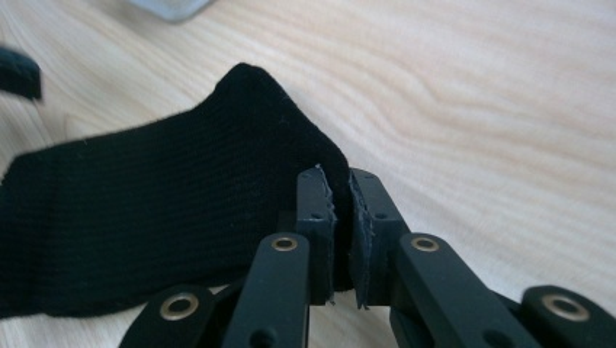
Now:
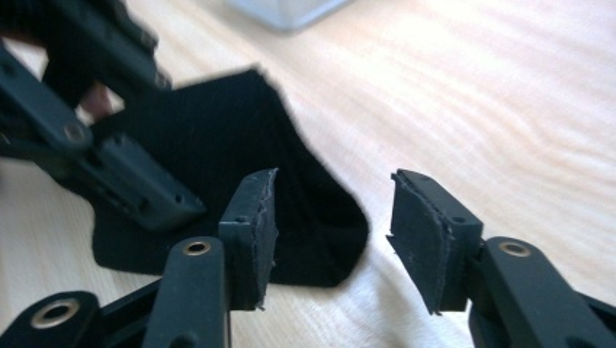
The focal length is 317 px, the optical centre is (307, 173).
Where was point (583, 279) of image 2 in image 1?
[466, 246]
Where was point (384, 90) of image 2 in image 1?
[274, 70]
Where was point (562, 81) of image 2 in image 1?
[456, 31]
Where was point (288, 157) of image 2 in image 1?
moved
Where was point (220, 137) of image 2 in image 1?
moved
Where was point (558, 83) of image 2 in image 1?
[452, 34]
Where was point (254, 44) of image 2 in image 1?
[144, 40]
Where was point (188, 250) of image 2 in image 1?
on the gripper
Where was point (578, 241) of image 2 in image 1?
[464, 205]
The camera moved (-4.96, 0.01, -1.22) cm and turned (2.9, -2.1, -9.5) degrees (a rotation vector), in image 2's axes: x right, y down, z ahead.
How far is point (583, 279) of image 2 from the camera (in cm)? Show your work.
In image 1: (466, 246)
Lens distortion: small
Corrected for the turn = (466, 246) rotated by (-2.9, 2.1, 9.5) degrees = (467, 292)
Shift in x = 467 - 583 = -116 px
Pixels from centre = 467 - 307 = 160 px
Depth = (focal length × move right - pixels from centre × move ahead) / shift = (317 × (-4.96) - 160 × (-1.22)) / (-116) = (-1572.32 - (-195.2)) / (-116) = -1377.12 / (-116) = 11.9 cm
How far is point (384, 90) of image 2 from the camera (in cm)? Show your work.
In image 1: (274, 70)
Lens distortion: small
Corrected for the turn = (274, 70) rotated by (-2.9, 2.1, 9.5) degrees = (302, 85)
Shift in x = 302 - 384 = -82 px
Pixels from centre = 302 - 307 = -5 px
Depth = (focal length × move right - pixels from centre × move ahead) / shift = (317 × (-4.96) - (-5) × (-1.22)) / (-82) = (-1572.32 - 6.1) / (-82) = -1578.42 / (-82) = 19.2 cm
